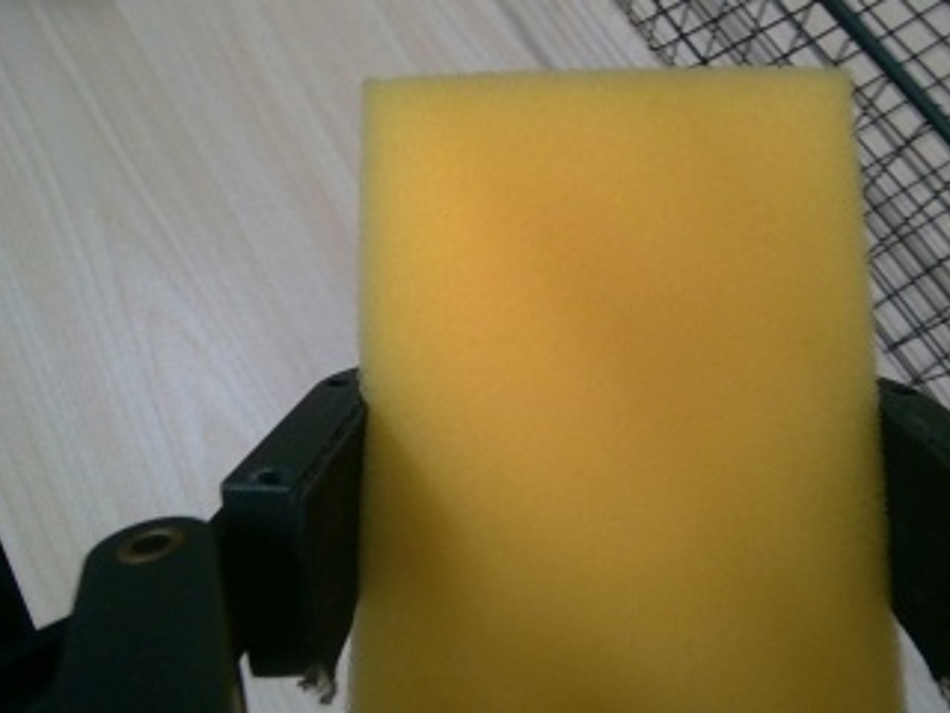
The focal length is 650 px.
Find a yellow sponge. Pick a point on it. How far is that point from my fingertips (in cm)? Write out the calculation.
Where the fingertips would meet: at (596, 393), depth ≈ 11.2 cm
Yellow sponge: at (621, 506), depth ≈ 7.9 cm
Ahead = object depth - fingertip depth = 7.9 - 11.2 = -3.3 cm
Right of the fingertips ≈ 0.1 cm
Down from the fingertips ≈ 1.2 cm
Distance = sqrt(ahead^2 + right^2 + down^2) = sqrt((-3.3)^2 + 0.1^2 + 1.2^2) = 3.5 cm
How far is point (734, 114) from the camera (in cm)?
8.3
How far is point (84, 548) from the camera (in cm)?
19.4
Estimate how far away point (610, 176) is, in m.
0.082
